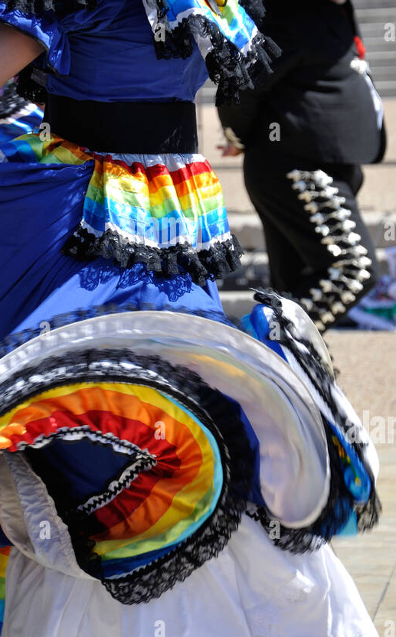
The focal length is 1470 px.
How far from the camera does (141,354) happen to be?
259cm

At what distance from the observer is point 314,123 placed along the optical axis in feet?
16.5

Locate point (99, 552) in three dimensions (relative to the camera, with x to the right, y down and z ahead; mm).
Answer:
(-181, 432, 2735)

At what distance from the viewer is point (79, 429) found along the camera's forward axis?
8.70 ft

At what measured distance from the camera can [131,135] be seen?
8.92 feet

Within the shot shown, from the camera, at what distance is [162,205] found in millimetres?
2726

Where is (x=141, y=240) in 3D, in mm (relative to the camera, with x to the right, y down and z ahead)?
(-103, -141, 2667)

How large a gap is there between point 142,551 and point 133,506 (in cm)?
9

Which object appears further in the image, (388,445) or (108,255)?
(388,445)

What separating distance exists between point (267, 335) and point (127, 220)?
0.33 meters

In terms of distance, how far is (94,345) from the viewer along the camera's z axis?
2.54 m

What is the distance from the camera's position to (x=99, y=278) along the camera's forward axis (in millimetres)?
2640

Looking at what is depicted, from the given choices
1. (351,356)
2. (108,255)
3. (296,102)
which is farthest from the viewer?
(351,356)

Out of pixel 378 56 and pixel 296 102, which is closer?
pixel 296 102

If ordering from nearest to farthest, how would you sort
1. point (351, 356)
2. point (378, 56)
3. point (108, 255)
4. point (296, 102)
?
point (108, 255) → point (296, 102) → point (351, 356) → point (378, 56)

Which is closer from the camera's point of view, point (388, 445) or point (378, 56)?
point (388, 445)

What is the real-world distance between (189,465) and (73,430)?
232 mm

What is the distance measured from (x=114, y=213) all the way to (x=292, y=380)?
0.43 meters

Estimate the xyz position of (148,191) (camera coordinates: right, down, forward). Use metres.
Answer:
(-0.09, -0.24, 2.72)

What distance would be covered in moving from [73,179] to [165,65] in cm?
27

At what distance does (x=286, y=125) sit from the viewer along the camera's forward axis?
5056 millimetres

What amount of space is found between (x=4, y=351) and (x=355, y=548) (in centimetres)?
205

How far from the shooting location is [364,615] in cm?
276
